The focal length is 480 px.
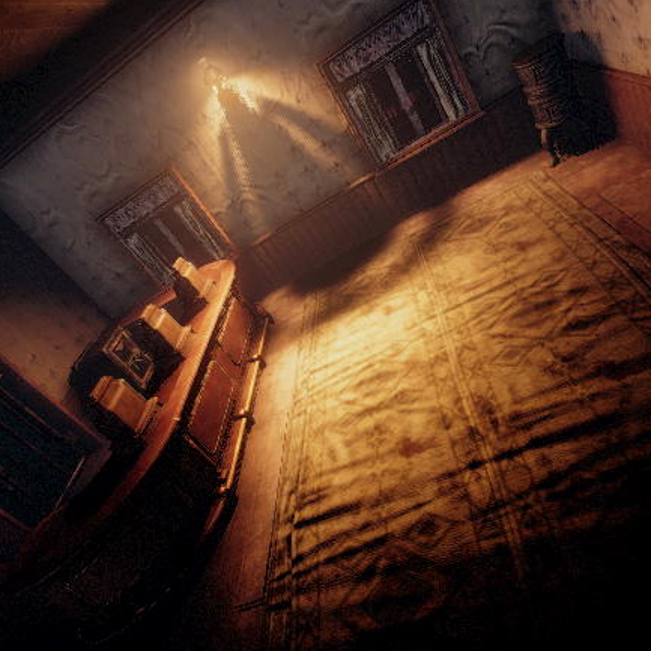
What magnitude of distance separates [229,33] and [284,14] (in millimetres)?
735

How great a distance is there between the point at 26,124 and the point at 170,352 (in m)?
4.16

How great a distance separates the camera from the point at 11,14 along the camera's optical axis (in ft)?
10.1

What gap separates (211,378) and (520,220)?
3825 mm

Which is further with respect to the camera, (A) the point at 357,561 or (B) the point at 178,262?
(B) the point at 178,262

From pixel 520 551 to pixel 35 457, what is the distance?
8140 mm

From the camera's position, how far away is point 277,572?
11.9 ft

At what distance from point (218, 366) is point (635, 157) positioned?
5.02 meters

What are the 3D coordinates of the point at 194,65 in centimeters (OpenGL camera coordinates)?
(-169, 337, -612)

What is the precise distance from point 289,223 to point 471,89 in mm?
3041

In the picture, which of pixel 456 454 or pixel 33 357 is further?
pixel 33 357

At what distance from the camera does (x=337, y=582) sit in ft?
10.7

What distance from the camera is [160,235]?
30.0 ft

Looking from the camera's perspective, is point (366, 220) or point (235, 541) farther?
point (366, 220)

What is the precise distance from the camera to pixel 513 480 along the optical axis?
314cm

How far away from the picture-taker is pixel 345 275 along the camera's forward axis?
682 centimetres

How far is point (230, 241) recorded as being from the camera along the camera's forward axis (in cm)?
747

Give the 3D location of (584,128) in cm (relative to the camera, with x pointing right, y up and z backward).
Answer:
(335, 255, -626)

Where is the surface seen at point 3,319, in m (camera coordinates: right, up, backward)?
(-4.43, 0.08, -6.51)

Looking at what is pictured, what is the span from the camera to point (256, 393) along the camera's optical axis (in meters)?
5.74

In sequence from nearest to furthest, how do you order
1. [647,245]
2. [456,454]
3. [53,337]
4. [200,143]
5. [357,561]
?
[357,561] < [456,454] < [647,245] < [200,143] < [53,337]

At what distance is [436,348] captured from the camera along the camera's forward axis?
4523 mm

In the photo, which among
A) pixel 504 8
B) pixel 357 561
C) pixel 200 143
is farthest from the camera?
pixel 200 143
